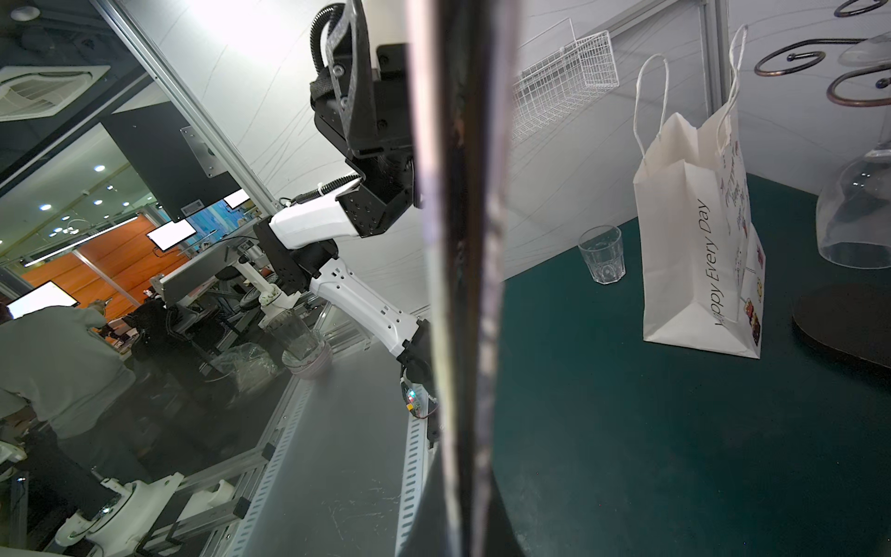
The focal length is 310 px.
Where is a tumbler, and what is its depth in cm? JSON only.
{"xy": [603, 253], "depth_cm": 63.0}
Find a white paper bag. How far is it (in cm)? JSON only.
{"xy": [694, 251], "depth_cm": 41.0}
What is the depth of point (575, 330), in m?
0.607
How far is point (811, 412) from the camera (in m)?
0.360
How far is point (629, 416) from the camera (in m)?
0.445
